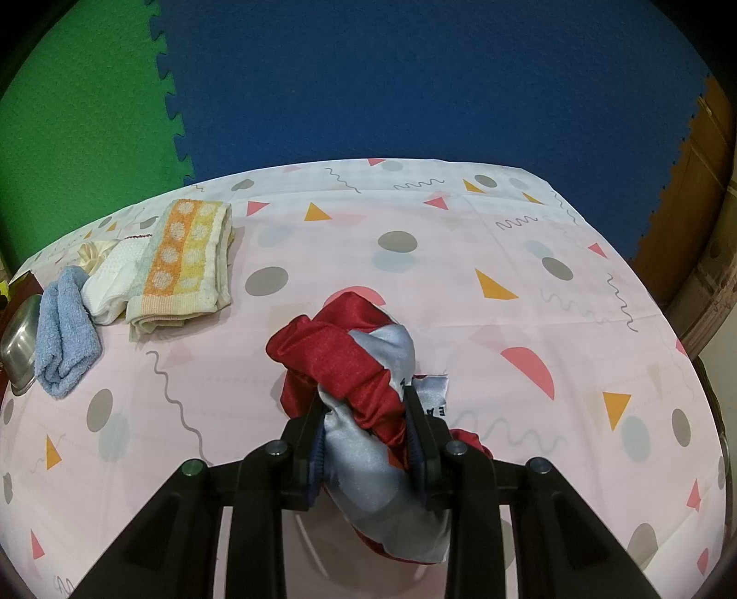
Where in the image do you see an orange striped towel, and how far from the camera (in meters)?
[184, 263], 0.165 meters

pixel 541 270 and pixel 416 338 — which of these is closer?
pixel 416 338

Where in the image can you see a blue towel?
(67, 337)

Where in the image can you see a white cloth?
(118,281)

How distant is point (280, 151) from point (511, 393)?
0.39 metres

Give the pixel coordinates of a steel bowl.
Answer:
(21, 341)

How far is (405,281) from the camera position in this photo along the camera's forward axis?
18.3 cm

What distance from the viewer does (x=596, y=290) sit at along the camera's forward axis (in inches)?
7.16

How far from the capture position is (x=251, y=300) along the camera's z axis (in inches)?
6.85

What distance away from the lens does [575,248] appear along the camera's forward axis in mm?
223

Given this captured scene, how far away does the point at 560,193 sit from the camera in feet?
1.24

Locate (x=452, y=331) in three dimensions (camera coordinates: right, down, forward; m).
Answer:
(0.050, 0.007, 0.155)

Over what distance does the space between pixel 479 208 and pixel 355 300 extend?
0.711 feet

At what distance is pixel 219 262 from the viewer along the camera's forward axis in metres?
0.18

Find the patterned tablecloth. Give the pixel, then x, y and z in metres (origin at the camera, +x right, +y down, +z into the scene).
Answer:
(507,323), at (0.088, 0.003, 0.159)

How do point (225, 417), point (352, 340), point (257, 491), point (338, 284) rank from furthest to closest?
point (338, 284), point (225, 417), point (352, 340), point (257, 491)

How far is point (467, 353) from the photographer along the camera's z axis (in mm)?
145

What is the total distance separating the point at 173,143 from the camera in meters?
0.29

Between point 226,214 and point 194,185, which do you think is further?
point 194,185

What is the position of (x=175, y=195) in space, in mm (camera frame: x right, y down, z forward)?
(-274, -178, 315)

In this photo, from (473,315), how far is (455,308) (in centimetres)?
1.2

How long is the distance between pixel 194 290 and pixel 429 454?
0.16m
